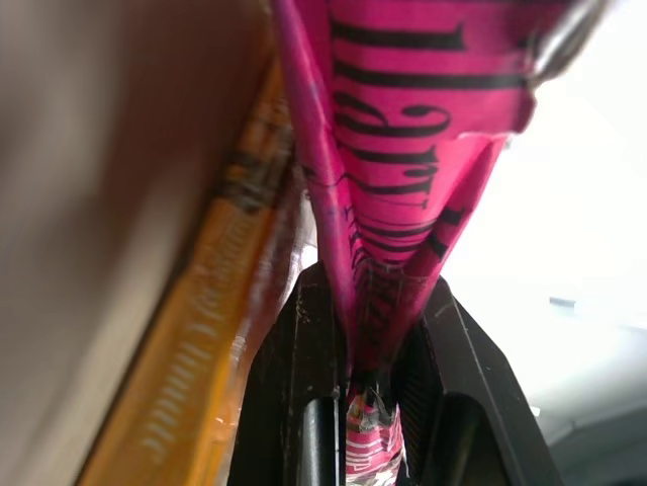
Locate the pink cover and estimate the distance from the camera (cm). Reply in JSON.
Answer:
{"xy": [404, 153], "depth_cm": 5.1}

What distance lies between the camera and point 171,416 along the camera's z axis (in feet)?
0.288

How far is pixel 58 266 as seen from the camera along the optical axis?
0.227 feet

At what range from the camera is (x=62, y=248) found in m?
0.069

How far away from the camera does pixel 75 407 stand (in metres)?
0.083

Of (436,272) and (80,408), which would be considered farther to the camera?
(80,408)

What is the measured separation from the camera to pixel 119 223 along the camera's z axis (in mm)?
81

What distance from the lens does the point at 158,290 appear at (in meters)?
0.101

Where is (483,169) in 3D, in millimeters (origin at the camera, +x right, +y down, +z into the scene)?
(22, -10, 55)

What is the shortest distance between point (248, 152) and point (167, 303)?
0.043 m

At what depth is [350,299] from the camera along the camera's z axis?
0.214ft

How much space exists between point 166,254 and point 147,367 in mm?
28

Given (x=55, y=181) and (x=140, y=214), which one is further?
(x=140, y=214)

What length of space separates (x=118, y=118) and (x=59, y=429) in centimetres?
6.4

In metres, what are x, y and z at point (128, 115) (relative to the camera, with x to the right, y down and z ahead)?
(-0.038, -0.025, 0.077)

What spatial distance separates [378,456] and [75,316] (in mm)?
70

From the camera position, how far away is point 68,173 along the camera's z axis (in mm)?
67

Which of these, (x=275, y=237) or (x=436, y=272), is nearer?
(x=436, y=272)
